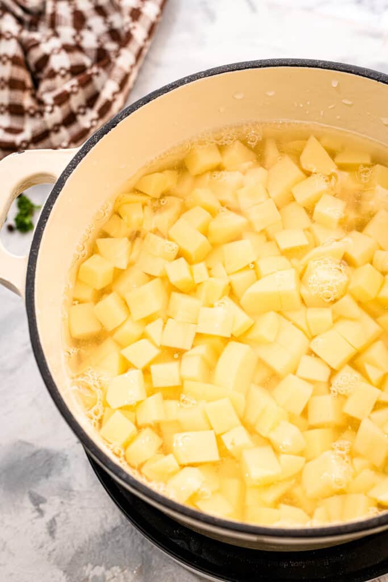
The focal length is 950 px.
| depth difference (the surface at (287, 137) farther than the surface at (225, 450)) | 93 millimeters |
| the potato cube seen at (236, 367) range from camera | 547 millimeters |
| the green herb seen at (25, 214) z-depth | 704 millimeters |
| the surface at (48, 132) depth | 735 millimeters |
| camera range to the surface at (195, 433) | 537 millimeters |
